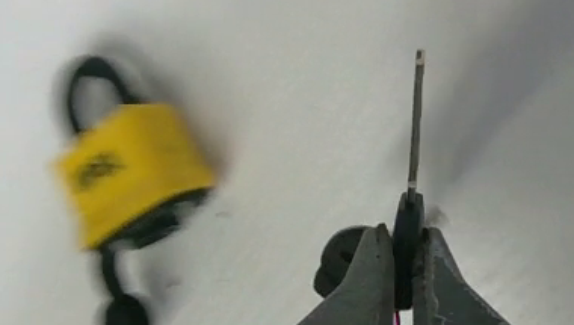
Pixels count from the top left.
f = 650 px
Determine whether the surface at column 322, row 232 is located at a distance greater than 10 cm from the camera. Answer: yes
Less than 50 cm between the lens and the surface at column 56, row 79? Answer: yes
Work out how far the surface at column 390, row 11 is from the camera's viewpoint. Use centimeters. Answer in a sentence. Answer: Along the camera's viewing axis, the surface at column 390, row 11 is 20.2 cm out.
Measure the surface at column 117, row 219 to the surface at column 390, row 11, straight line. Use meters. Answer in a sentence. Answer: Going straight from the surface at column 117, row 219 to the surface at column 390, row 11 covers 0.108 m.
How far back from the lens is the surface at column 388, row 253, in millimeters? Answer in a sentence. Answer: Seen from the camera, the surface at column 388, row 253 lies at a depth of 121 mm.
